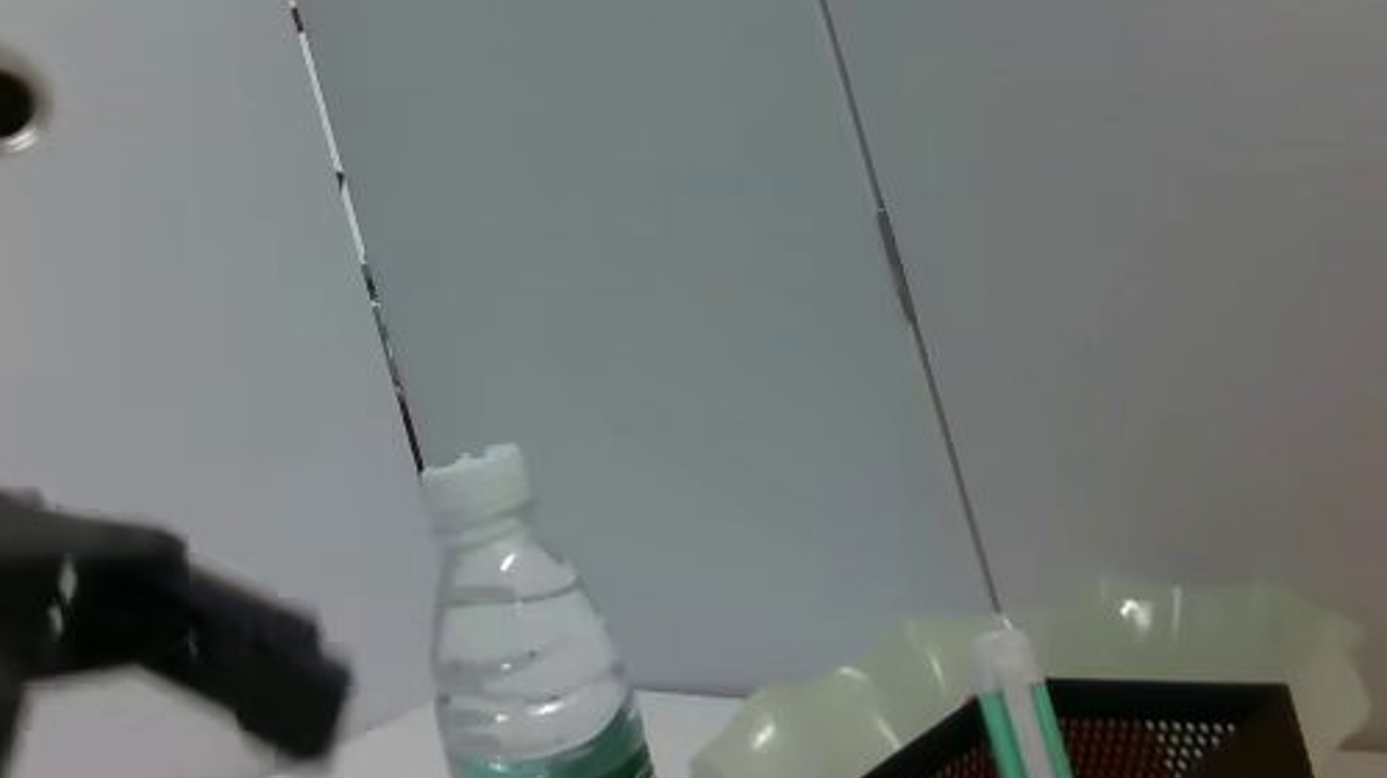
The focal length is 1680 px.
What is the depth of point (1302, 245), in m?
0.560
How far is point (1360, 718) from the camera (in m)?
0.489
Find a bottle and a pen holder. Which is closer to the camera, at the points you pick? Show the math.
Bottle: pixel (537, 682), depth ≈ 50.3 cm
Pen holder: pixel (1121, 751), depth ≈ 36.9 cm
Comparison: 36.9 < 50.3
Answer: pen holder
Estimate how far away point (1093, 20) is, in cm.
60.2
